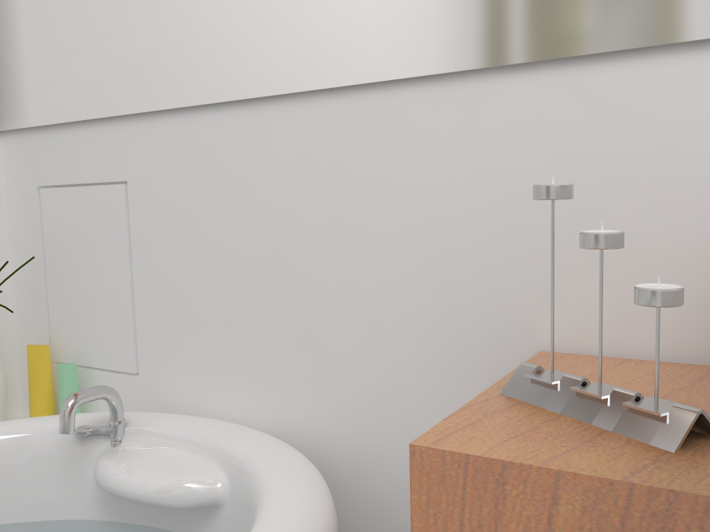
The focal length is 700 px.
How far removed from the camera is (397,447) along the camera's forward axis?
94 centimetres

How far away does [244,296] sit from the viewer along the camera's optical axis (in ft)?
3.46

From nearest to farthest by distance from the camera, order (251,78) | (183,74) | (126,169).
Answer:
(251,78), (183,74), (126,169)

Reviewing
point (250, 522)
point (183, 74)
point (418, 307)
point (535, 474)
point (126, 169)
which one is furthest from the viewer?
point (126, 169)

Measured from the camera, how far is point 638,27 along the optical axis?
74 cm

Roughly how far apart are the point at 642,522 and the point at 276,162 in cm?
70

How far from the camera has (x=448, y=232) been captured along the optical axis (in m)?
0.88

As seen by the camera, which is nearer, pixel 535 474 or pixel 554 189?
pixel 535 474

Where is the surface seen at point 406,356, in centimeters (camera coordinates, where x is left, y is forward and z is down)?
(-7, 92, 12)

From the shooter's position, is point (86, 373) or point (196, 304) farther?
point (86, 373)

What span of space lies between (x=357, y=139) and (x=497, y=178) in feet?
0.66

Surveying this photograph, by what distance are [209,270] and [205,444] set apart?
27 centimetres

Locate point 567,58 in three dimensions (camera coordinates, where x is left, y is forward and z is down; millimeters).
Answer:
(-237, 786, -231)

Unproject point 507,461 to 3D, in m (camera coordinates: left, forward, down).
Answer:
(-0.11, 0.49, 0.14)

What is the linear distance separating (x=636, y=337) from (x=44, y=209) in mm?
1033

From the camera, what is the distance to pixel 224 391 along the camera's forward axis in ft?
3.59

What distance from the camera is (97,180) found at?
1194mm

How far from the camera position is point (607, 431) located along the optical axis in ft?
1.77

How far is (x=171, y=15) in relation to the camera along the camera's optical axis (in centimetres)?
106

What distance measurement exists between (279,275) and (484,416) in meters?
0.50

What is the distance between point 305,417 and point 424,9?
0.58 m

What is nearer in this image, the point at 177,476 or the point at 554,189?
the point at 554,189

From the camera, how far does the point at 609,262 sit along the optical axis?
2.57ft
